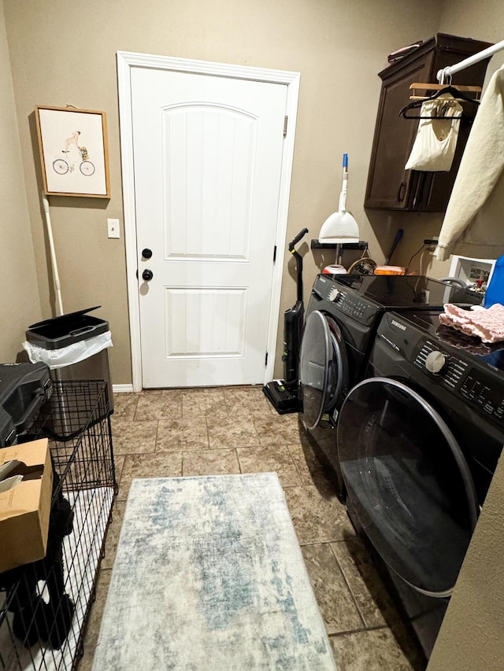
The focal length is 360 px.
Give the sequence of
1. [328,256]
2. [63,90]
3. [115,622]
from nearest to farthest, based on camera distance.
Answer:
[115,622], [63,90], [328,256]

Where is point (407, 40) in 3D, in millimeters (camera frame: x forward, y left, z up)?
(2207, -966, 1835)

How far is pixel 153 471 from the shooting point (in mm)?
1851

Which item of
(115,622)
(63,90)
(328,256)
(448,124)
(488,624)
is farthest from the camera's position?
(328,256)

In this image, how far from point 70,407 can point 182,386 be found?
2.70 feet

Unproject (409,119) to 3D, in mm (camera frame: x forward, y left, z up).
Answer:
(1781, -788, 1086)

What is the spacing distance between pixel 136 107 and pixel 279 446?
2158mm

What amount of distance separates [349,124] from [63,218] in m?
1.90

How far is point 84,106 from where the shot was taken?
6.64 ft

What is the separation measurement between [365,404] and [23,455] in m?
1.06

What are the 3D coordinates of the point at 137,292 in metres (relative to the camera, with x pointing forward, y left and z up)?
(2.41, 0.78, 0.29)

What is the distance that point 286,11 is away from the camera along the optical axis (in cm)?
205

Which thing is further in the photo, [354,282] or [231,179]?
[231,179]

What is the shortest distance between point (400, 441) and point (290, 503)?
82cm

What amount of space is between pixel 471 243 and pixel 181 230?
169 cm

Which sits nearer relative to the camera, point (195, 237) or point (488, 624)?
point (488, 624)

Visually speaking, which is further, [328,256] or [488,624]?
[328,256]

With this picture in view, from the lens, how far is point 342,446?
4.78 ft

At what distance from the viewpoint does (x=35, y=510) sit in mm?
768

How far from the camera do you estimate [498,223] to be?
1171 millimetres

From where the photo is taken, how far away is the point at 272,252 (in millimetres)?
2494

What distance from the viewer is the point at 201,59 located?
2.05m

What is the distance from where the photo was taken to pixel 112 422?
7.41ft
